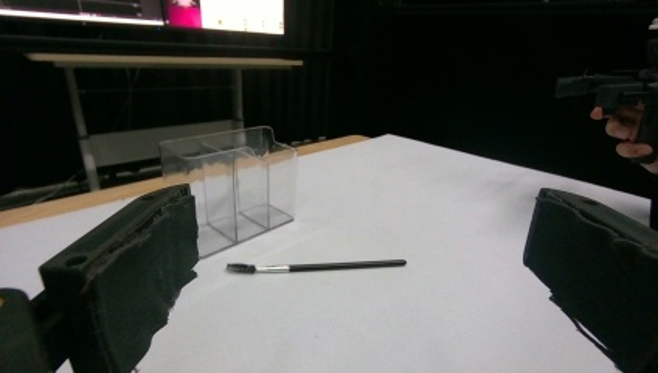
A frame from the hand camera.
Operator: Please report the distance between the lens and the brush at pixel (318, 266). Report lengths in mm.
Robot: About 313 millimeters.
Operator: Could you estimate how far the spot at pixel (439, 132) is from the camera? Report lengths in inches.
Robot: Looks like 51.6 inches.
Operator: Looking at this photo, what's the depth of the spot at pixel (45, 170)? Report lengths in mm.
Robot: The spot at pixel (45, 170) sits about 1791 millimeters away.
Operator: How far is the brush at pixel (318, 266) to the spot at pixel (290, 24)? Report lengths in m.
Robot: Roughly 2.394 meters in a straight line.
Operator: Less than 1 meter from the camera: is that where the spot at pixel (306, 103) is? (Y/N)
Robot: N
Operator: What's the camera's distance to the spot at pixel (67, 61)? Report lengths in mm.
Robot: Roughly 1000 millimeters from the viewpoint.
